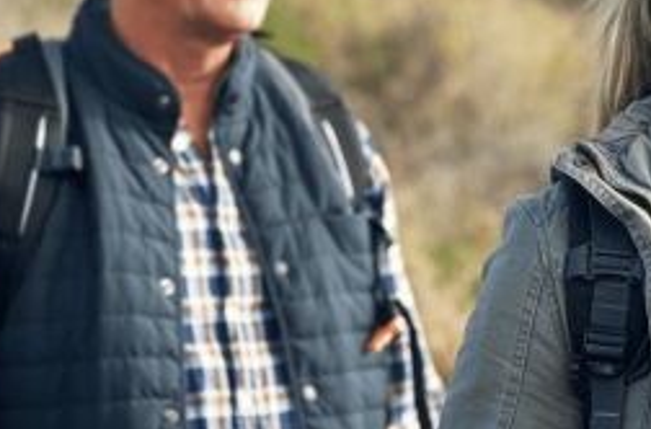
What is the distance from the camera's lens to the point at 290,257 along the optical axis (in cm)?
242

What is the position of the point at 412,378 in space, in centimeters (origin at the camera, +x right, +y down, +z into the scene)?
(19, 35, 259)

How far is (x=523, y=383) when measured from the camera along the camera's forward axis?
5.13 feet

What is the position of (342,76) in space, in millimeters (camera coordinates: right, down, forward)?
(137, -1122, 9562)

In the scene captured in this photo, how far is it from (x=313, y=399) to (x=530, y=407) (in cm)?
85

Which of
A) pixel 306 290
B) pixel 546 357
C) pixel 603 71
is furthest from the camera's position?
pixel 306 290

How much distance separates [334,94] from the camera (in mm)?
2748

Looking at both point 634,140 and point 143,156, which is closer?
point 634,140

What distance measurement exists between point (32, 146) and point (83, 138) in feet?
0.35

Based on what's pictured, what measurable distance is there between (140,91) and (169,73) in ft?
0.39

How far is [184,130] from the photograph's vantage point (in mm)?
2516

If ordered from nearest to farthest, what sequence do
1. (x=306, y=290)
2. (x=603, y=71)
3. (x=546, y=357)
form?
(x=546, y=357), (x=603, y=71), (x=306, y=290)

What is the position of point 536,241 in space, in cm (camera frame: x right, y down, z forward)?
(29, 4, 160)

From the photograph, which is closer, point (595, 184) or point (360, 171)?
point (595, 184)

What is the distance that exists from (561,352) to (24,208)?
1.12 metres

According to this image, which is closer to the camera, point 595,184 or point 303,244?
point 595,184

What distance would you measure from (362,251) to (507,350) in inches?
38.8

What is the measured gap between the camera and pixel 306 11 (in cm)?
989

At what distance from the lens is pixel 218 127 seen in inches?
98.3

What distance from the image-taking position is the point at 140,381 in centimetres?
223

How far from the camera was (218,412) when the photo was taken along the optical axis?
231 centimetres

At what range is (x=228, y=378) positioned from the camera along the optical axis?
7.67 feet

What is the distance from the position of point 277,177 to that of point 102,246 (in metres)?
0.44
